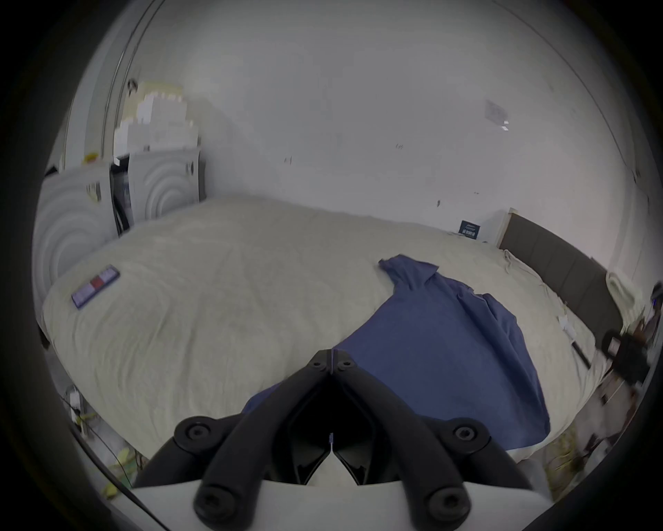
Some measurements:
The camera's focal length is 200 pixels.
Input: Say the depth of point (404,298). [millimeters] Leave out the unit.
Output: 431
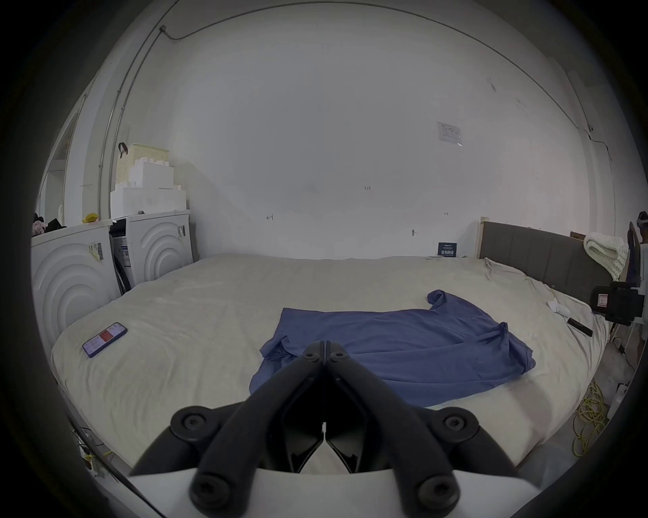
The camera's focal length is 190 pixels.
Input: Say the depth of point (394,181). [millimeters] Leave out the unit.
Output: 1151
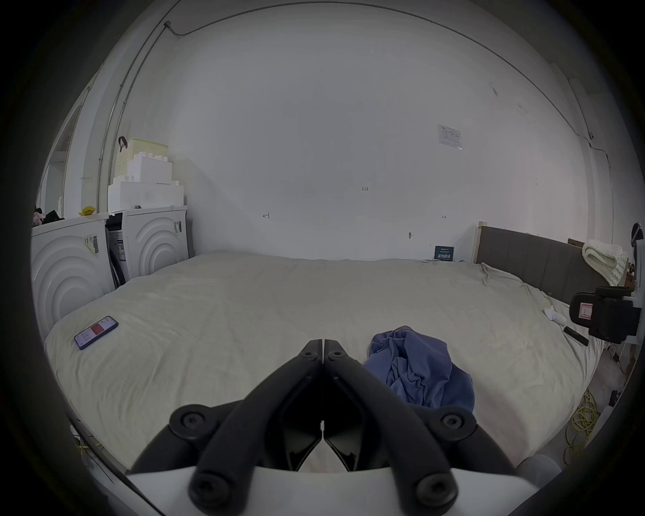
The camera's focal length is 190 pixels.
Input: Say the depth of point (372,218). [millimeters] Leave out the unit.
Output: 1201
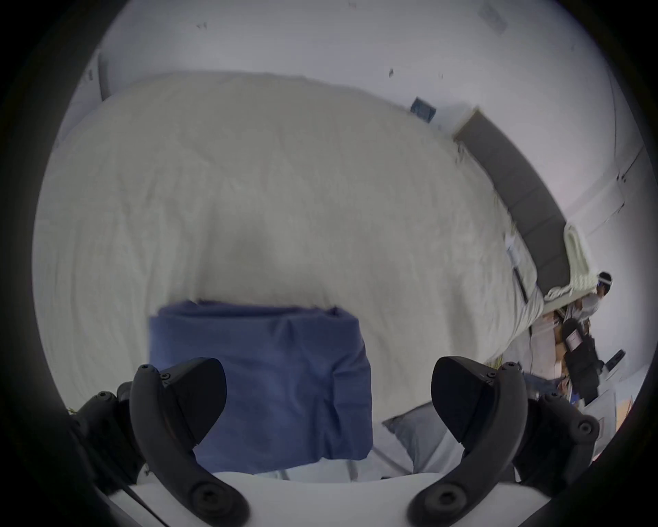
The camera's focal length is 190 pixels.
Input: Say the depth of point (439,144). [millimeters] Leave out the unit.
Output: 717
